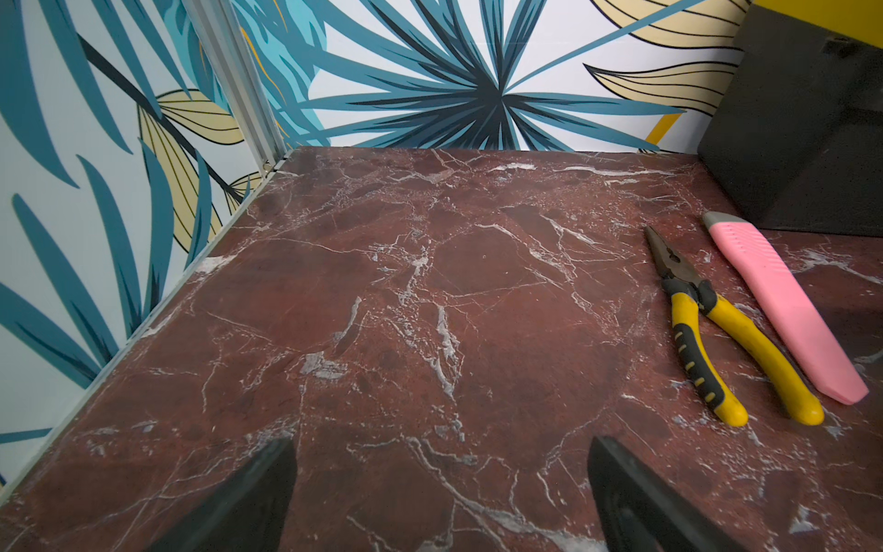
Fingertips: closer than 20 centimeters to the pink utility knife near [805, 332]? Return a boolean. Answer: False
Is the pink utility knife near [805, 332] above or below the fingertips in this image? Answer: Above
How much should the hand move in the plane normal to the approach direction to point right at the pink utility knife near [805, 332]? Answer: 23.7 centimeters to the right; 3.4 centimeters down
